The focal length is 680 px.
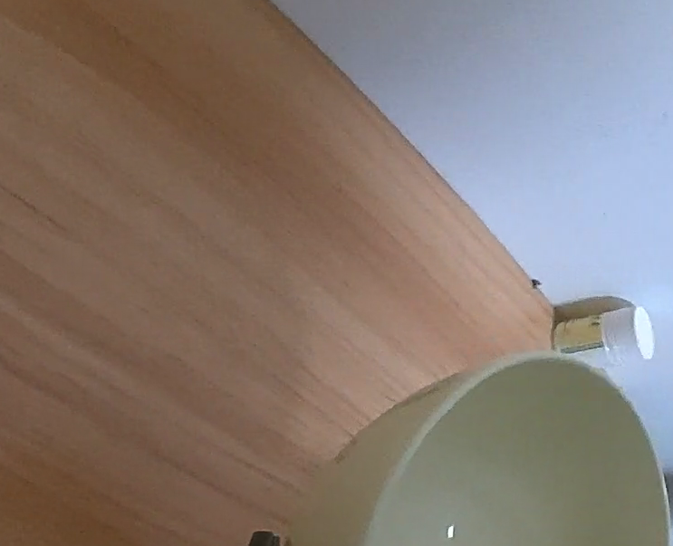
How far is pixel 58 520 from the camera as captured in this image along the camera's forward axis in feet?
0.681

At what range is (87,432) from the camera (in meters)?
0.226

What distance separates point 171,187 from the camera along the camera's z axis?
11.04 inches

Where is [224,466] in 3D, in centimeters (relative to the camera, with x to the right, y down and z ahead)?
(-4.5, 7.7, 26.4)

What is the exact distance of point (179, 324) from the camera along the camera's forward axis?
0.266 m

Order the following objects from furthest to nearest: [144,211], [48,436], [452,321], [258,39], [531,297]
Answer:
[531,297], [452,321], [258,39], [144,211], [48,436]

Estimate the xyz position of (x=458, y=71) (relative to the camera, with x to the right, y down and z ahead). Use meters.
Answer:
(0.068, -0.114, 0.367)

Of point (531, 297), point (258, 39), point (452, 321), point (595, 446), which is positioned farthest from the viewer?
point (531, 297)

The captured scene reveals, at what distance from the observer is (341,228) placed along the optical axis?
1.153ft

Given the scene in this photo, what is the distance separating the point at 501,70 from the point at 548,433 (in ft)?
0.793

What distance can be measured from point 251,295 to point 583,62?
21.4 centimetres

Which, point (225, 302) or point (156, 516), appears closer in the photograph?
point (156, 516)

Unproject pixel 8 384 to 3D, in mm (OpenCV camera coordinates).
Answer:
(-110, 35, 209)

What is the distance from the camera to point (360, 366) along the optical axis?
0.336 metres

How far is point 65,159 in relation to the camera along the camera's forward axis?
247mm

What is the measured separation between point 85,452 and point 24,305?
0.056 m

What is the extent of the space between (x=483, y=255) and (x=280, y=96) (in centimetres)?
18.0

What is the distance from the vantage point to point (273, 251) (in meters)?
0.313

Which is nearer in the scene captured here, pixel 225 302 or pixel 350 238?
pixel 225 302

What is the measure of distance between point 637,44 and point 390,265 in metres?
0.181

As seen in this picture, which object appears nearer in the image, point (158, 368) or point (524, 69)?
point (158, 368)

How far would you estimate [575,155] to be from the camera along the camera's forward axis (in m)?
0.389

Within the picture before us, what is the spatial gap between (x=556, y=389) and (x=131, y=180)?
0.183 meters
